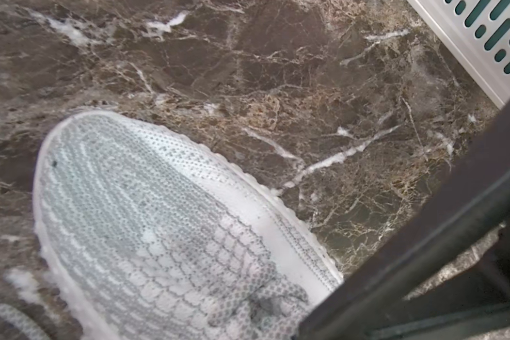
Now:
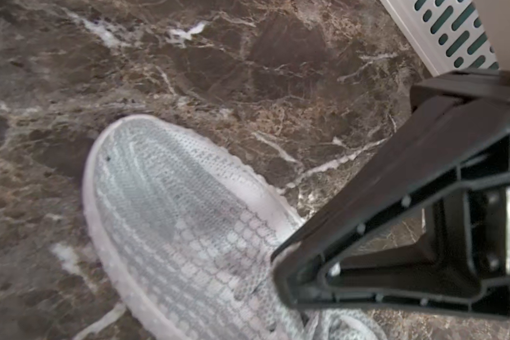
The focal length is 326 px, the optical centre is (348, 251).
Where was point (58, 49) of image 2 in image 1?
[19, 52]
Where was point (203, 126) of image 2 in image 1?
[186, 125]
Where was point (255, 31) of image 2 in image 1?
[243, 18]
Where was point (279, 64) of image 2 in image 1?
[272, 51]
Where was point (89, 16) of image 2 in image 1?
[55, 14]
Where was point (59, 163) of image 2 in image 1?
[17, 177]
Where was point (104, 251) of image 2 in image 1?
[58, 275]
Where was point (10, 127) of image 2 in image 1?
out of view
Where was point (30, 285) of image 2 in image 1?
out of view
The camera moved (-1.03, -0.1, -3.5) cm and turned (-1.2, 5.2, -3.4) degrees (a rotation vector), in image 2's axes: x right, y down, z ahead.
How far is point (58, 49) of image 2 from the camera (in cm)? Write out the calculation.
In image 1: (19, 52)
Lens distortion: small, but non-square pixels can throw off triangulation
Estimated depth ~ 17.6 cm
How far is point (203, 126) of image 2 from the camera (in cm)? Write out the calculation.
In image 1: (186, 125)
Lens distortion: small, but non-square pixels can throw off triangulation
Estimated depth ~ 20.3 cm
